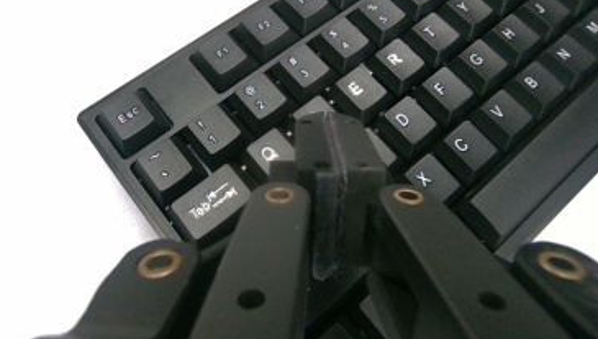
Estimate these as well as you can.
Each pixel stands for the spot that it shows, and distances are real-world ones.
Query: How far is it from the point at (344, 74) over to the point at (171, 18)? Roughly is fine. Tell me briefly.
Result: 83 millimeters or so.
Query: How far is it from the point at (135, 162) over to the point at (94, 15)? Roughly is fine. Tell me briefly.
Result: 85 millimeters or so.
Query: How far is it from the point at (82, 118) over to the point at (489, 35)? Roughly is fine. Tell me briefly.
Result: 147 millimeters or so.
